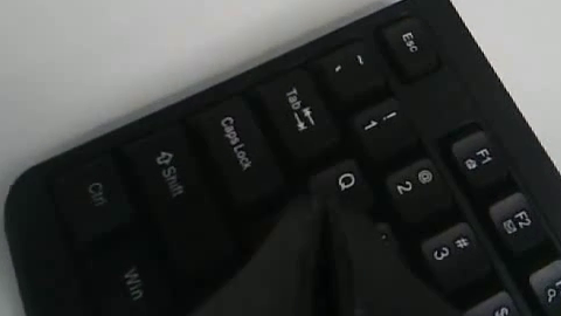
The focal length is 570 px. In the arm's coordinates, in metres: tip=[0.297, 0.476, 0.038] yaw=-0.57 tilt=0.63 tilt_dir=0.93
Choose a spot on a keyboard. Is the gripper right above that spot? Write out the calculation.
Keyboard: at (388, 117)
Where the gripper would land: (309, 267)
Offset right in the picture ≈ 0.020 m
Offset up in the picture ≈ 0.040 m
Picture right, in the arm's axes = (cos(yaw), sin(yaw)) = (cos(-0.57), sin(-0.57)) = (0.842, -0.540)
Picture up, in the arm's axes = (-sin(yaw), cos(yaw)) = (0.540, 0.842)
Move = offset right × picture right + offset up × picture up = 0.020 × (0.842, -0.540) + 0.040 × (0.540, 0.842) = (0.038, 0.023) m
Target = tip + move = (0.297, 0.476) + (0.038, 0.023) = (0.335, 0.499) m
Length of the move = √(0.038² + 0.023²) = 0.044 m
Lined up (within 0.02 m)? 0.044 ≥ 0.02, so no
